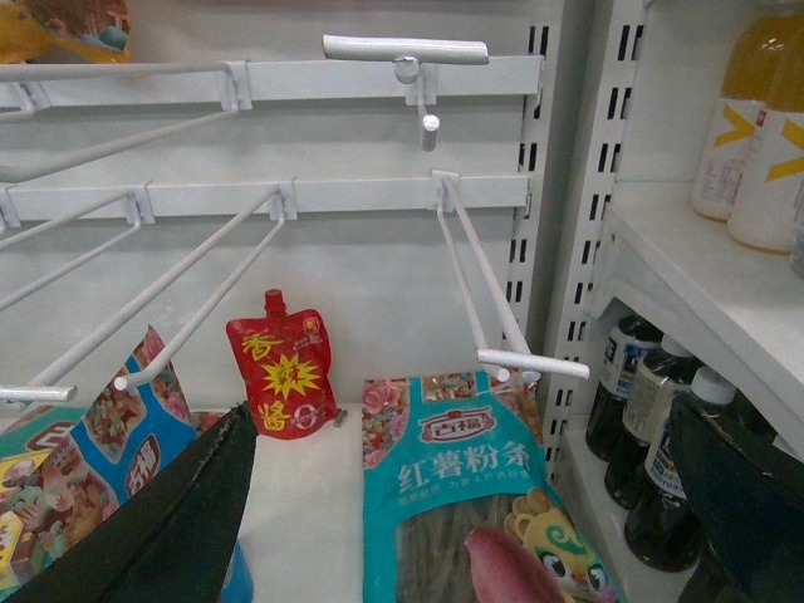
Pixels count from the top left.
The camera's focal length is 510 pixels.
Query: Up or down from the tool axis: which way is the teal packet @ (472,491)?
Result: To aim directly at the teal packet @ (472,491), the end effector must shift, in its own frame, down.
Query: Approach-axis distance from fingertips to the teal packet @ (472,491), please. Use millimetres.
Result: The teal packet @ (472,491) lies ahead of the gripper tips, along the gripper axis, by 221 millimetres.
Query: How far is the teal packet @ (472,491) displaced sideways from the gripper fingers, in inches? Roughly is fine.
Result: The horizontal offset in the image from the tool tip to the teal packet @ (472,491) is 2 inches right.
